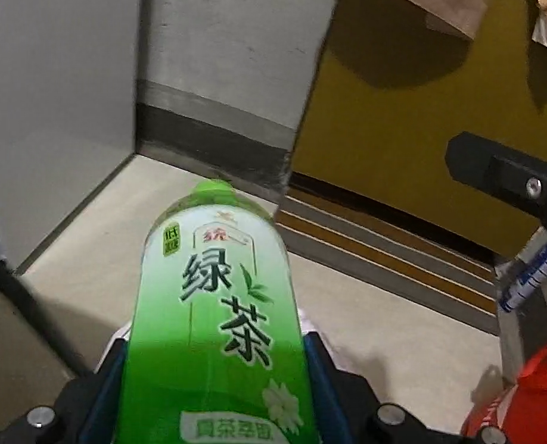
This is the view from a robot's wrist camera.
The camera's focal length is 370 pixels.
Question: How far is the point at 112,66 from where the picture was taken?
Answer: 71.8 centimeters

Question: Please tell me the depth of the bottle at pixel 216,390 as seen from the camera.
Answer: 8.0 centimeters

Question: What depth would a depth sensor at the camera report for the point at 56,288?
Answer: 63.6 centimeters

